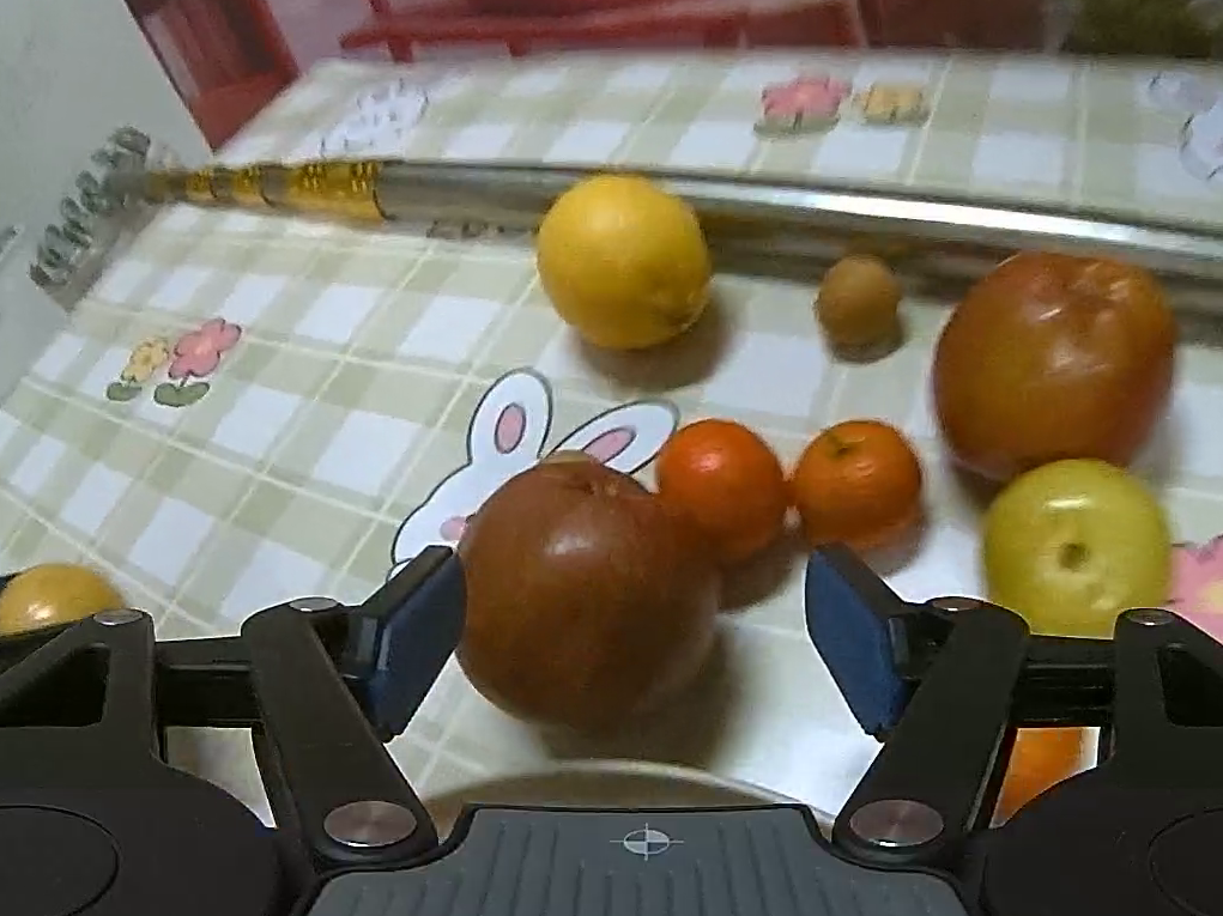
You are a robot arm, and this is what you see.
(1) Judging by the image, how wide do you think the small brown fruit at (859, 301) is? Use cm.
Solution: 2.6 cm
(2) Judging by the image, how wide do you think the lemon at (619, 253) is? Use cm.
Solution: 5.4 cm
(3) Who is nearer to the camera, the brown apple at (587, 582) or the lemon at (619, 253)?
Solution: the brown apple
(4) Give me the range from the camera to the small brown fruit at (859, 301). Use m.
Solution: 0.268 m
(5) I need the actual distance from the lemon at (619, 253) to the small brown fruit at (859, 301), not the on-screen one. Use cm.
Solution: 7.5 cm
